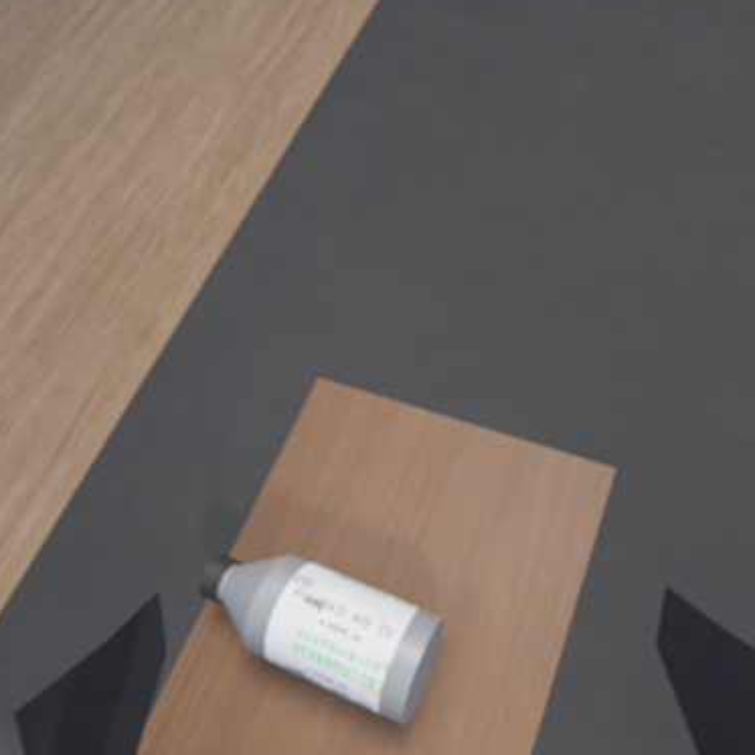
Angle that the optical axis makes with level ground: 60°
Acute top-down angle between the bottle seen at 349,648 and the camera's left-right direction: 24°
